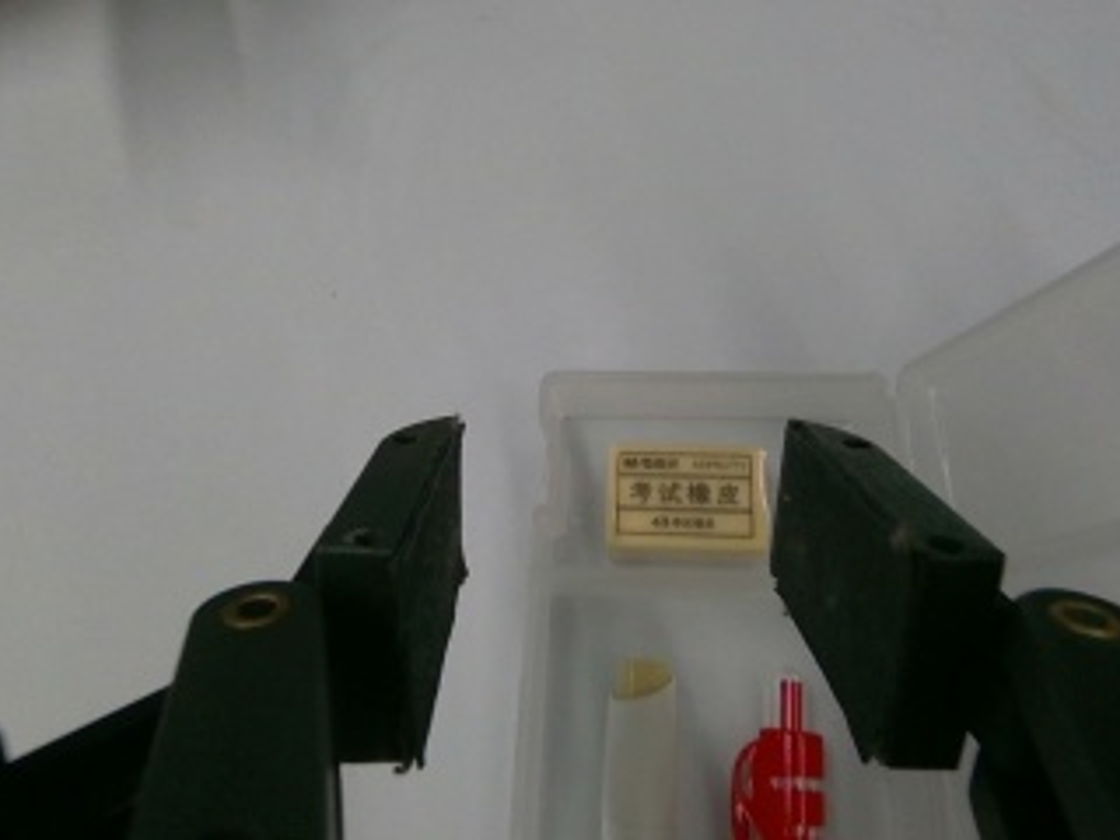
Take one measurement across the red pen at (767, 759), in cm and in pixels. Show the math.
Physical span ~ 1.5 cm
Edge pixels: (736, 759), (824, 759)
Span in pixels = 824 - 736 = 88 px
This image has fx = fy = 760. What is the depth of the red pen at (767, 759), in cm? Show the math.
Distance from the camera = focal length * physical span / span in pixels = 760 * 1.5 / 88 = 13.0 cm
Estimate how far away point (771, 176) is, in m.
0.20
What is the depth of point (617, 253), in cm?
19.6
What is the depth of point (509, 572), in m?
0.17
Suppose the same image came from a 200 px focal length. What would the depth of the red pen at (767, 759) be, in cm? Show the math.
Distance from the camera = focal length * physical span / span in pixels = 200 * 1.5 / 88 = 3.4 cm
